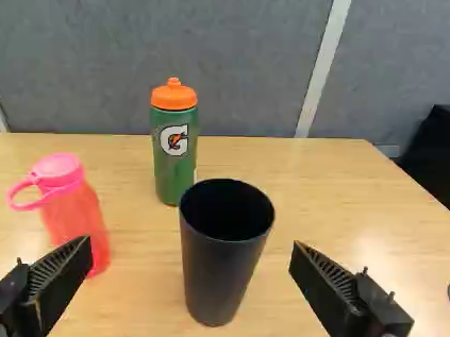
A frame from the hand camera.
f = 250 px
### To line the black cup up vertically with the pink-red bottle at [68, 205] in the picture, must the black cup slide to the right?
no

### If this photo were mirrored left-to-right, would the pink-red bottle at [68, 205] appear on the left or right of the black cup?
right

